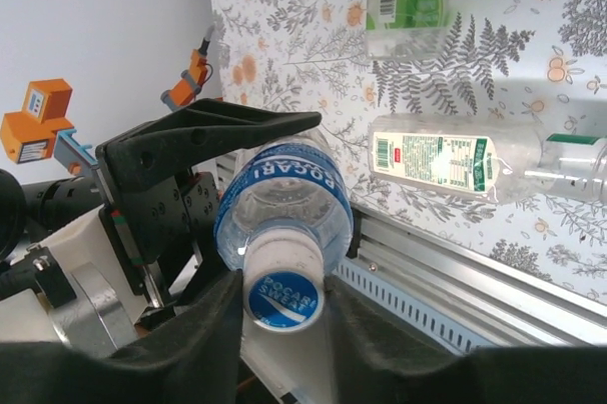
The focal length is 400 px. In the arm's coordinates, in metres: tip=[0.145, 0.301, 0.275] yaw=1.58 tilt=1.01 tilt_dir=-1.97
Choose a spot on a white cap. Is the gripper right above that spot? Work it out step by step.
White cap: pixel (283, 290)
Spot straight below the gripper: (559, 168)
Offset right in the image ≈ 0.011 m, after correcting for the viewing angle (in raw pixels, the point is left of the landing spot)
Offset up in the image ≈ 0.006 m, after correcting for the viewing angle (in raw pixels, the point is below the landing spot)
Image right, in the arm's axes = (cos(yaw), sin(yaw)) = (cos(1.58), sin(1.58)) = (-0.009, 1.000)
Image up, in the arm's axes = (-sin(yaw), cos(yaw)) = (-1.000, -0.009)
Move = offset right · image right + offset up · image up = 0.011 · (-0.009, 1.000) + 0.006 · (-1.000, -0.009) = (-0.006, 0.011) m
New position = tip + move = (0.145, 0.301) + (-0.006, 0.011) = (0.139, 0.312) m
Length of the move = √((-0.006)² + 0.011²) = 0.013 m
Lined up (within 0.02 m)? 0.013 < 0.02, so yes
